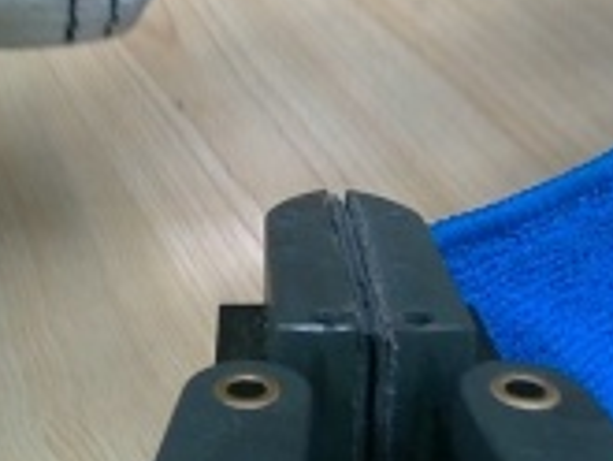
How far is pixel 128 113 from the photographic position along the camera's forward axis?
223 millimetres

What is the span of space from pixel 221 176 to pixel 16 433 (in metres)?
0.079

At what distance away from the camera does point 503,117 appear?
21.7 centimetres

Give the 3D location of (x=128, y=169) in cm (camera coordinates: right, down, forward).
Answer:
(-4.7, -1.6, 21.0)

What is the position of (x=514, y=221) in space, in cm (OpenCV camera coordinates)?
(4.7, -0.2, 18.7)

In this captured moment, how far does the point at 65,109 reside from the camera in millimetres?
224

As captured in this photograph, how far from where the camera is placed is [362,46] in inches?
9.25

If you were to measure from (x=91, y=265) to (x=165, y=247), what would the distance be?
18mm

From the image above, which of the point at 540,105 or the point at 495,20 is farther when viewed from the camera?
the point at 495,20

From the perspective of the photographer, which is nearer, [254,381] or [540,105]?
[254,381]

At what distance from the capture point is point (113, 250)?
0.640ft

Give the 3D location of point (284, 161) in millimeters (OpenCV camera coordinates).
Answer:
(-6, -18, 211)

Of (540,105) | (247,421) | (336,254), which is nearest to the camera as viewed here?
(247,421)

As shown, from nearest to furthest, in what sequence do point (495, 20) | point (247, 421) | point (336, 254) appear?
point (247, 421), point (336, 254), point (495, 20)

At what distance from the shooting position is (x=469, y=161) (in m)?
0.209

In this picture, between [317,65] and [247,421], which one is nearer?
[247,421]

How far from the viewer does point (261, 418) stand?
6.6 centimetres

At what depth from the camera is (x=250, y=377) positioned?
7.2 cm

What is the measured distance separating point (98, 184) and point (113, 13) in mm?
67

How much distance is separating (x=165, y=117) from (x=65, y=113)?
29 mm

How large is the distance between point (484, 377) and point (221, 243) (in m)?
0.129

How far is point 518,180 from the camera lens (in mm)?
204

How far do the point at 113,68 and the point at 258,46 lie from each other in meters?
0.043
